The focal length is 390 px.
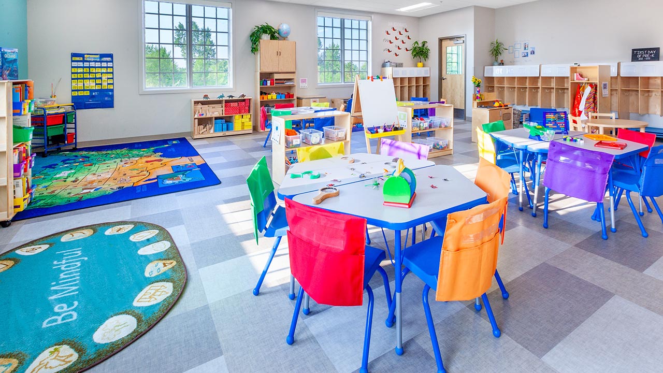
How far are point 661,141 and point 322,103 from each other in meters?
7.46

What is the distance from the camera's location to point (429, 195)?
2.45 m

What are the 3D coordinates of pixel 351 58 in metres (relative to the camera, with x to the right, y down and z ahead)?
(0.61, -3.93, 12.10)

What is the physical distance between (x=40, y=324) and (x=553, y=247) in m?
3.91

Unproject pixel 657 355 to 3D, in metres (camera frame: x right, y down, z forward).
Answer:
(1.75, 0.91, 2.13)

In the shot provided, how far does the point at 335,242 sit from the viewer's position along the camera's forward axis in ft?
6.03

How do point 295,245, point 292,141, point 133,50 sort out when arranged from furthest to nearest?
1. point 133,50
2. point 292,141
3. point 295,245

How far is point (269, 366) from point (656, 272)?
2.97 metres

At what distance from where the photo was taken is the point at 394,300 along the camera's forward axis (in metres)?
2.43

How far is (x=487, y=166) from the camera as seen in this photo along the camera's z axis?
262 centimetres

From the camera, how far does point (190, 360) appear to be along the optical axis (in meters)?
2.16

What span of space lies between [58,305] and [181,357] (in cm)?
110

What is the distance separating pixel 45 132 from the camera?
23.5 feet

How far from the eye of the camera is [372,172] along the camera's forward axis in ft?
9.71

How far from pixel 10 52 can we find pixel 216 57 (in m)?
4.88

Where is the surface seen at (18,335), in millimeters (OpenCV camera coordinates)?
(-1854, 885, 2336)

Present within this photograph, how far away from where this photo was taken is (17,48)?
7211 mm

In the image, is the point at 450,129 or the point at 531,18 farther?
the point at 531,18

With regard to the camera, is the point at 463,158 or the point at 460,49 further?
the point at 460,49

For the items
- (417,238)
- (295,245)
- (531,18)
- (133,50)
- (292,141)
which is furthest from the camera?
(531,18)

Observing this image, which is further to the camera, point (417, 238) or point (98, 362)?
point (417, 238)

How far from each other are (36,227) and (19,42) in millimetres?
5251

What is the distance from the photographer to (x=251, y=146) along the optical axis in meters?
8.38
